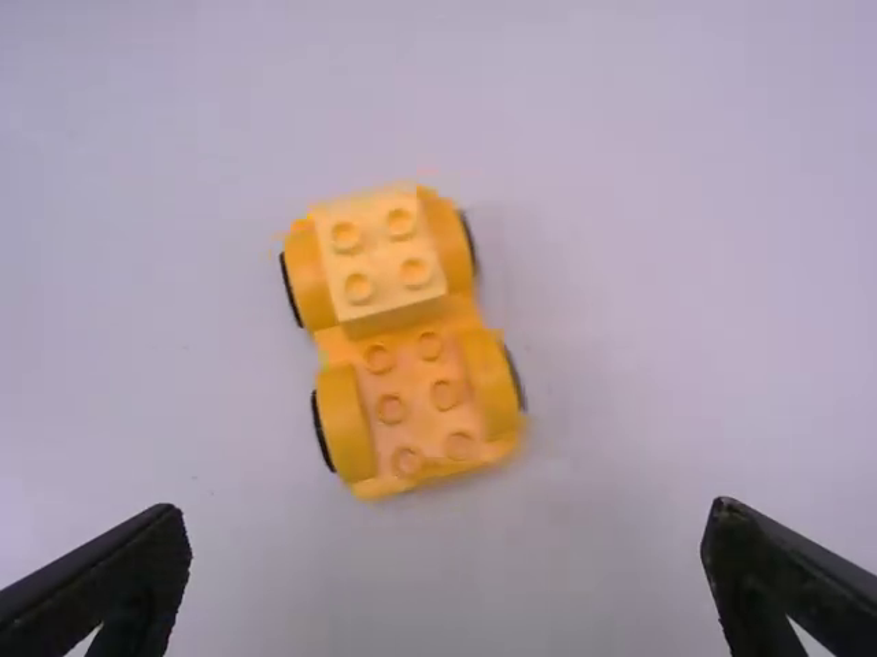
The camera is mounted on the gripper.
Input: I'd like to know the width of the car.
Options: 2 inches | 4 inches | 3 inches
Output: 2 inches
